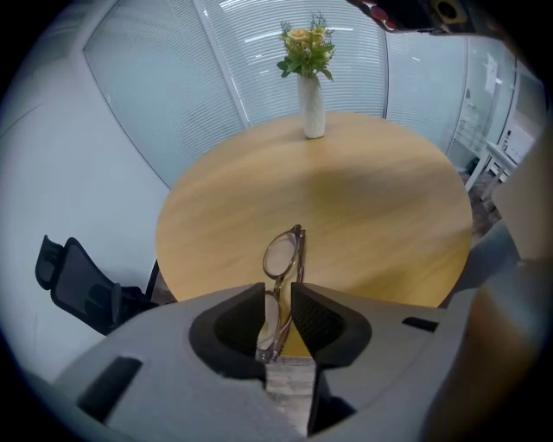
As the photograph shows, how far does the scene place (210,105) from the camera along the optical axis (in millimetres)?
695

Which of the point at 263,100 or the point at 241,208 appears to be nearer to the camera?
the point at 241,208

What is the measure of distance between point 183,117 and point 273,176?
3.589 ft

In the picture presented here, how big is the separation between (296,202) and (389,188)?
0.163m

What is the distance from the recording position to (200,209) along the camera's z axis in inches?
10.80

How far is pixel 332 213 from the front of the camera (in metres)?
0.180

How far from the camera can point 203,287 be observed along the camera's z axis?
157 millimetres

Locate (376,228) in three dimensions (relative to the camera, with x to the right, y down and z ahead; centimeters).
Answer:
(13.0, 1.1, 14.7)

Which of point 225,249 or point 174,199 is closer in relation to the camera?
point 225,249

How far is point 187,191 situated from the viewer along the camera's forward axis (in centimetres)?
36.0

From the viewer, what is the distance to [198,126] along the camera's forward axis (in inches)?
31.43

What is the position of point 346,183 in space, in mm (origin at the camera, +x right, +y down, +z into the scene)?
(121, -65, 210)

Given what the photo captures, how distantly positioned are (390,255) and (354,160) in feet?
0.711

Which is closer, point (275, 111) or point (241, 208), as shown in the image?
point (241, 208)

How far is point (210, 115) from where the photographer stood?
74.9 cm

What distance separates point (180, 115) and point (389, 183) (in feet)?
4.293

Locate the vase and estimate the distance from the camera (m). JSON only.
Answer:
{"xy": [311, 109], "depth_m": 0.292}

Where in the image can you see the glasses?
[282,255]

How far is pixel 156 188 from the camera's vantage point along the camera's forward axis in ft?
3.876
